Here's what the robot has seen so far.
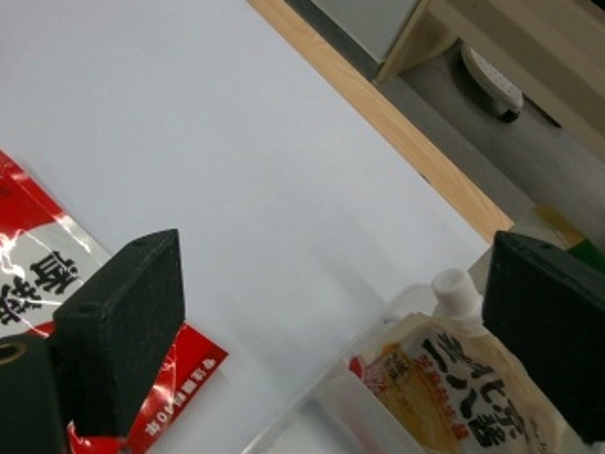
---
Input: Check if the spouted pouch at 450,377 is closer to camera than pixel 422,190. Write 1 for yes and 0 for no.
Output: 1
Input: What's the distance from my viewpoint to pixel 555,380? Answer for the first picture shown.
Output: about 7.7 centimetres
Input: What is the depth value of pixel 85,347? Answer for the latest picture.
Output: about 6.3 centimetres
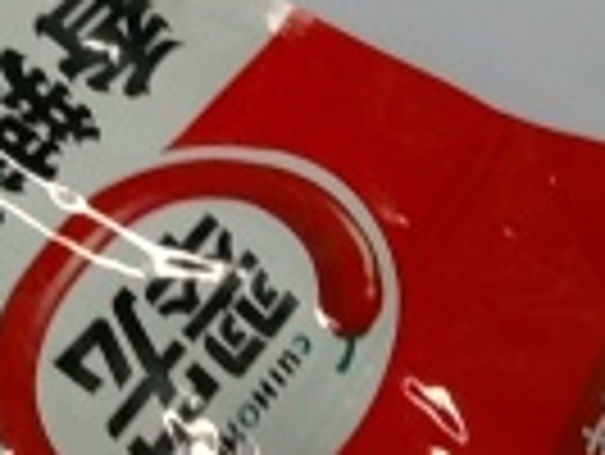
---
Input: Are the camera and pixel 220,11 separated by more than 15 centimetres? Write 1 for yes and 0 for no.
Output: 1
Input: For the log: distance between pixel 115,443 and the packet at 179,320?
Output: about 2.5 centimetres
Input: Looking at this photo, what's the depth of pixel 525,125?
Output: about 20.5 centimetres
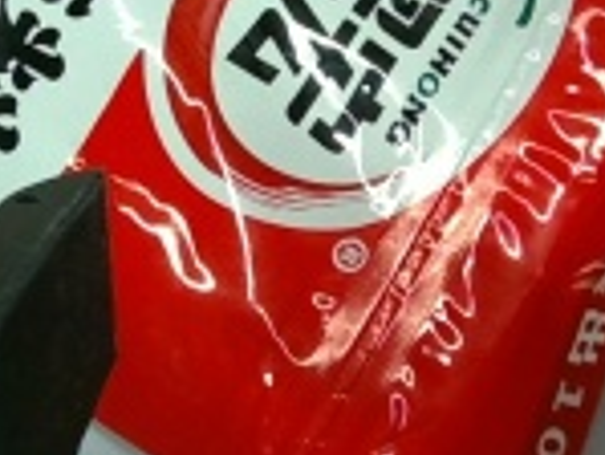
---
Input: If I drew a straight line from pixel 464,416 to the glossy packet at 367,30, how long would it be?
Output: about 6.1 centimetres
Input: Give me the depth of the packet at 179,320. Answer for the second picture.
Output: about 17.1 centimetres
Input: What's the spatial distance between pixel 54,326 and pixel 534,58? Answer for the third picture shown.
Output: about 8.5 centimetres
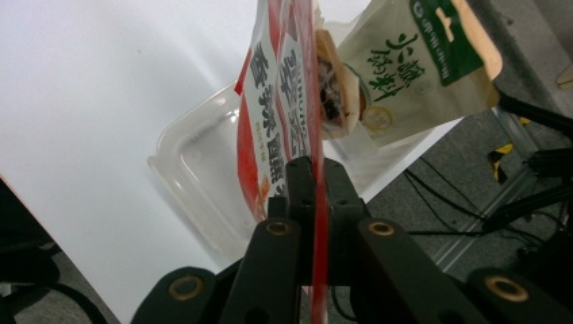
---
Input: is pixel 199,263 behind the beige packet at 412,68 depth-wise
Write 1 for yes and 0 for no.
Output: 1
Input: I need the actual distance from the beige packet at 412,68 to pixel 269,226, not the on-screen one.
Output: about 22.5 centimetres
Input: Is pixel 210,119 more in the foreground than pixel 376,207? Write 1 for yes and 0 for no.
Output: 1
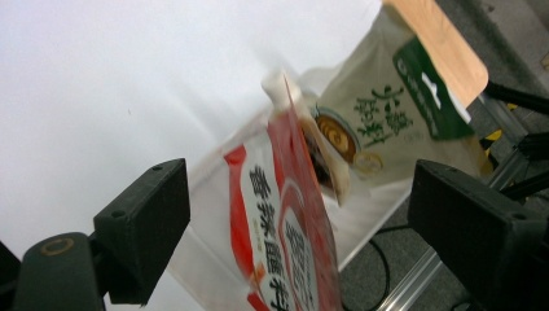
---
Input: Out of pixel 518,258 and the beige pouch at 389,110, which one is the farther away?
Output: the beige pouch at 389,110
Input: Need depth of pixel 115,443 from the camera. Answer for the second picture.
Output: about 15.7 centimetres
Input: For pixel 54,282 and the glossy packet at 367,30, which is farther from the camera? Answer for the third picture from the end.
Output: the glossy packet at 367,30
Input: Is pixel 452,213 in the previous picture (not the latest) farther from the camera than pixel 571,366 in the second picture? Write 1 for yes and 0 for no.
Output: 1
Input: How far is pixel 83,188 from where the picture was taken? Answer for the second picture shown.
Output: about 18.2 centimetres
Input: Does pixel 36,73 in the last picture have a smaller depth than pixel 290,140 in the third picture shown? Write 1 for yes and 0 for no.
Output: 0
